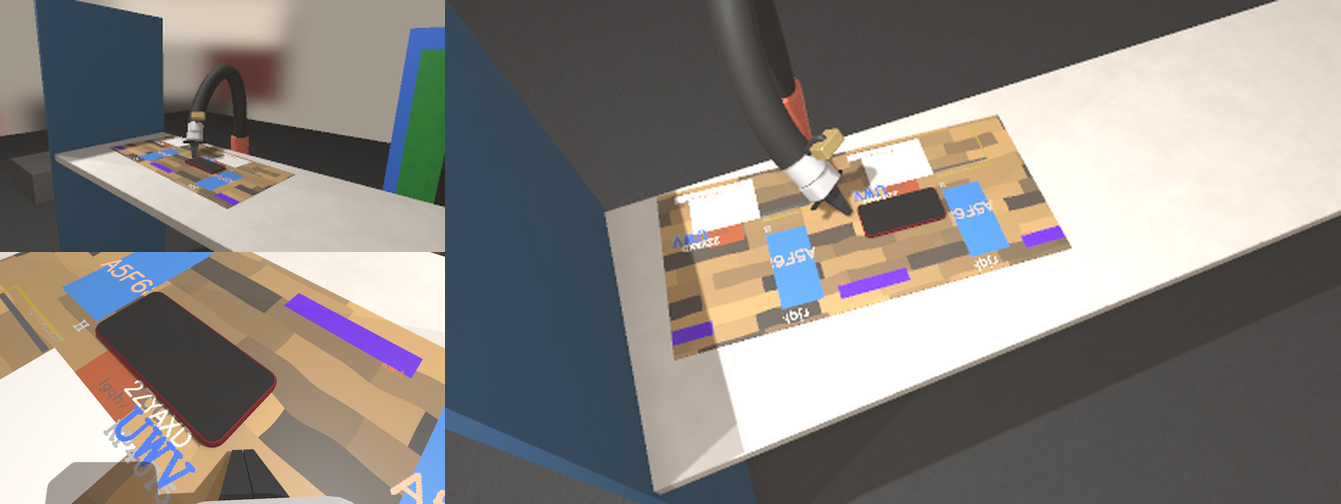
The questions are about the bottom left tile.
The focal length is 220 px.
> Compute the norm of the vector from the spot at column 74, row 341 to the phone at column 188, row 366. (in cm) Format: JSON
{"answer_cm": 11.1}
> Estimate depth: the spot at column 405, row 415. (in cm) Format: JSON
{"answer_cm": 15.6}
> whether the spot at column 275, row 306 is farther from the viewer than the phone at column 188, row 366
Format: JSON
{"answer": true}
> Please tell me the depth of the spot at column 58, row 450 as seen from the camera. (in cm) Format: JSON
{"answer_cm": 14.4}
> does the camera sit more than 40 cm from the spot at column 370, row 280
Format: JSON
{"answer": false}
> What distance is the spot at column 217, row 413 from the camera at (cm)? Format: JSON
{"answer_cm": 14.8}
